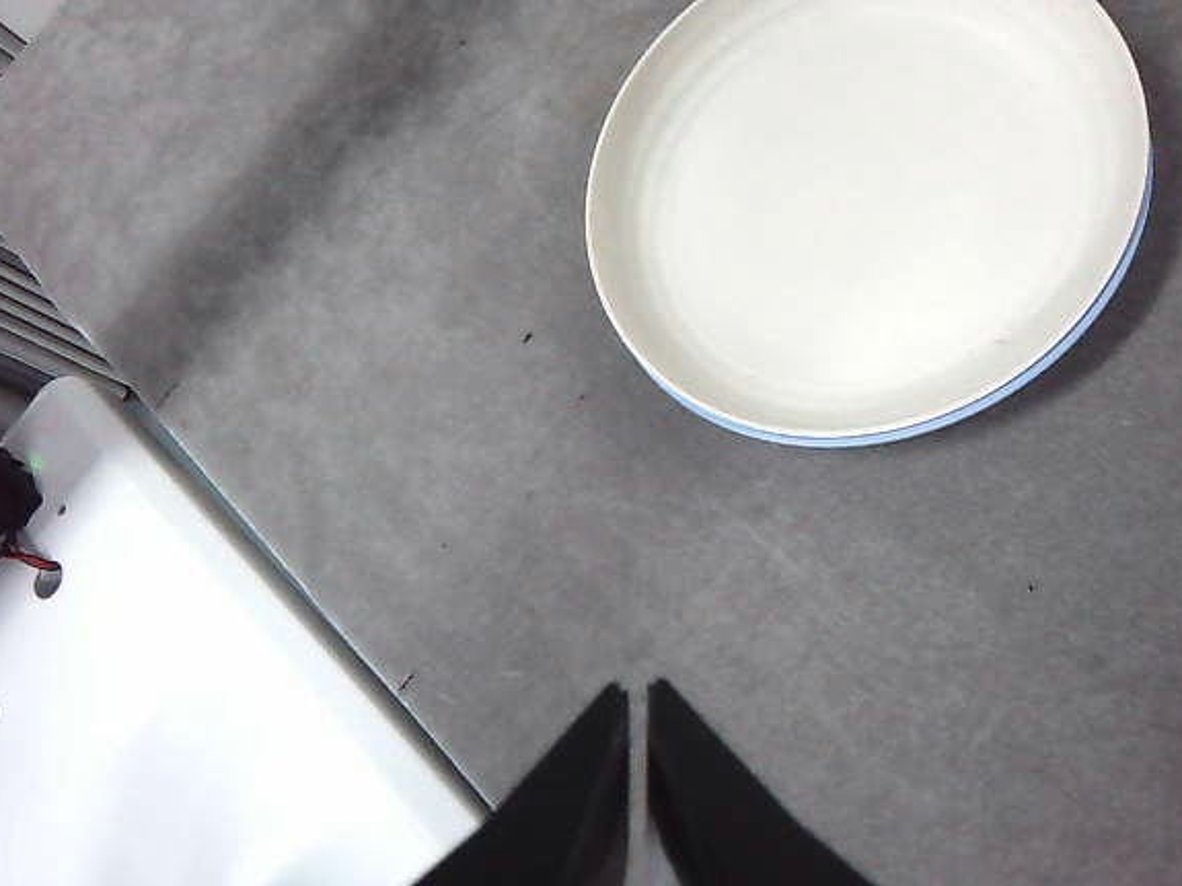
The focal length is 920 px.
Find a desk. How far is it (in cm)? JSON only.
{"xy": [948, 677], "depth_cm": 30.9}
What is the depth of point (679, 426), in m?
0.37
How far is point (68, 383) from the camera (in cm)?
49.9
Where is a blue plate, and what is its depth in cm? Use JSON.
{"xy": [1111, 278], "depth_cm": 29.9}
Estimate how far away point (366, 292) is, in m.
0.45
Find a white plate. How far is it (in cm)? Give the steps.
Position in the image: (864, 208)
Edges: (584, 224), (1146, 224)
Size in the image = 1146 − 584 = 562 px
Physical size ≈ 20.3 cm
Depth = focal length × physical size ÷ size in the image = 920 × 20.3 ÷ 562 = 33.2 cm
